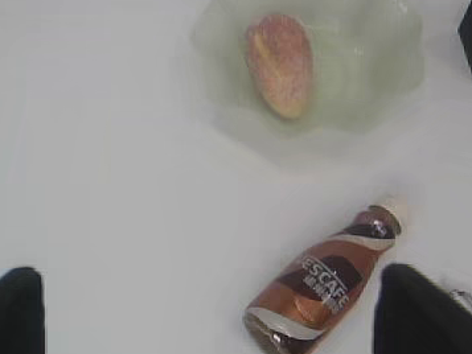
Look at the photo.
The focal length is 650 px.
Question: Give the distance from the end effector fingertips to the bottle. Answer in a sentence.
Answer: Measured from the fingertips, the bottle is 39.1 cm away.

